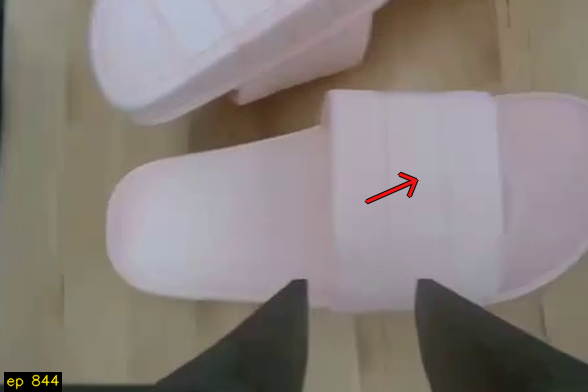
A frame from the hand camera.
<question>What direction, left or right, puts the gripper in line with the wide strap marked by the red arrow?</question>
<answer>right</answer>
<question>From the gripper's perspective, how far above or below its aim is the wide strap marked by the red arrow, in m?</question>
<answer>up: 0.011 m</answer>
